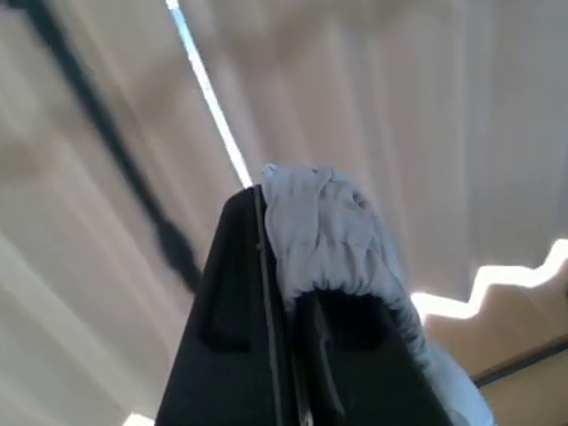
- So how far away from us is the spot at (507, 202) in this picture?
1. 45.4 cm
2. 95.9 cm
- 2.
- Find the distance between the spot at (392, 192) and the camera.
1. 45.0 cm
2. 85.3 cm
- 2.
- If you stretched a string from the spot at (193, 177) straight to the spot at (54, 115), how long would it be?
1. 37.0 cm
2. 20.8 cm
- 2.
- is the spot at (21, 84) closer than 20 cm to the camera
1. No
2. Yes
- 1.
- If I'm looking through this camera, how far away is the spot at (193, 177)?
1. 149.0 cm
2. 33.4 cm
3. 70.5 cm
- 3.
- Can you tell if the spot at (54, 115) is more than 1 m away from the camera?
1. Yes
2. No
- 2.
